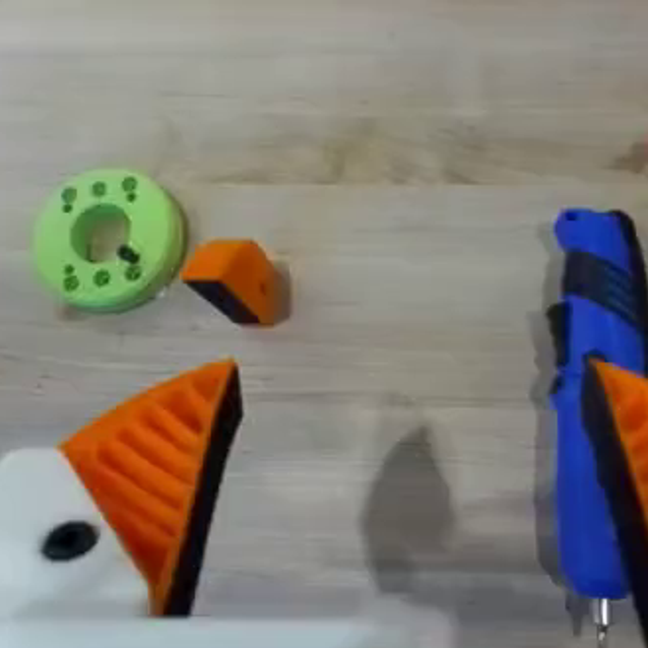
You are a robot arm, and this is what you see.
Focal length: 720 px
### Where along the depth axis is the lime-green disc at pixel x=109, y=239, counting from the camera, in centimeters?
approximately 44.9 centimeters

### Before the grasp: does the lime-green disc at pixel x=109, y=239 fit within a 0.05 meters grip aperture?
no

